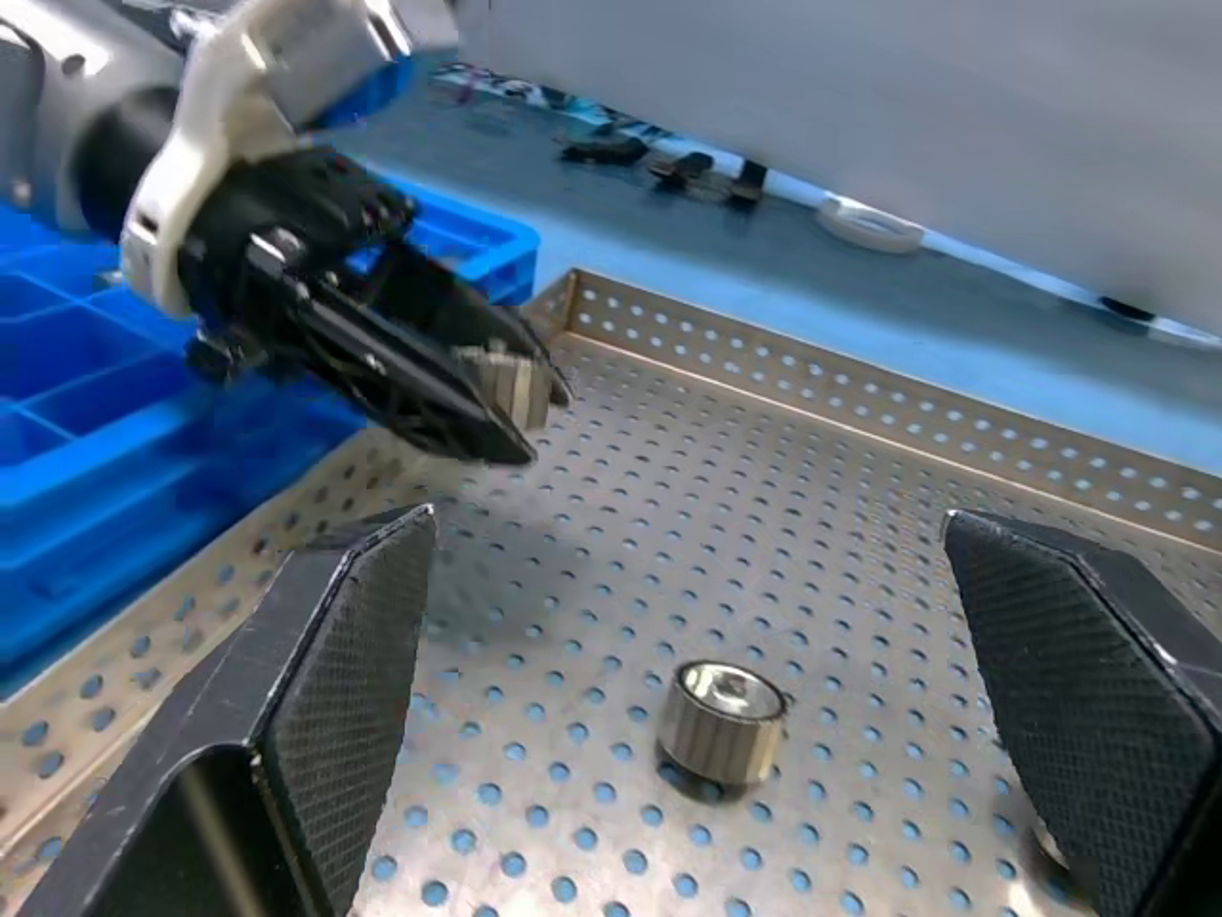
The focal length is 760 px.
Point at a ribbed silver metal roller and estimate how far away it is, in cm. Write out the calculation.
Location: (722, 715)
Edge pixels: (665, 705), (780, 740)
Apparent size = √((780 - 665)² + (740 - 705)²) = 120 px
Physical size ≈ 3.4 cm
Depth = focal length × physical size / apparent size = 760 × 3.4 / 120 = 21.5 cm
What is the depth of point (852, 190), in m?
0.743
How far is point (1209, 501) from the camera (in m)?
0.376
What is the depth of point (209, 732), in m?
0.057
